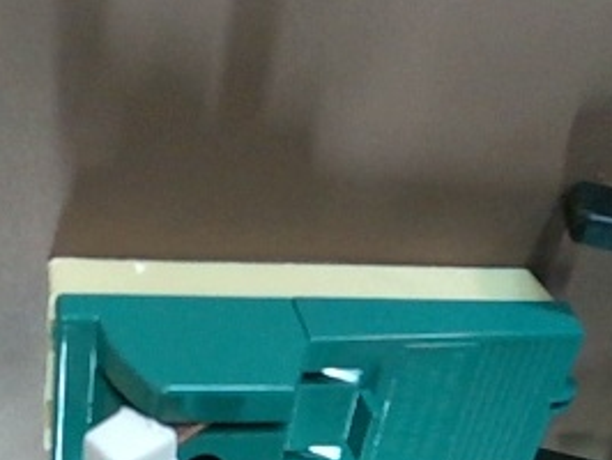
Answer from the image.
What's the depth of the point at (180,185) in this frame? No need to be exact. I'd estimate 0.19 m.
I'm trying to figure out if the point at (95,5) or the point at (378,426) is closer to the camera. Which? Closer: the point at (95,5)
What's the camera depth reading for the point at (468,316)? No need to be exact. The camera is 0.20 m from the point at (468,316).
depth from camera for the point at (449,14)
No need to be exact. Roughly 0.19 m.
What's the distance to the point at (58,88) from the camera position? No need to be exact. I'd estimate 0.18 m.
How far from the point at (378,426) is the point at (95,5)? No need to be exact. Just about 0.11 m.
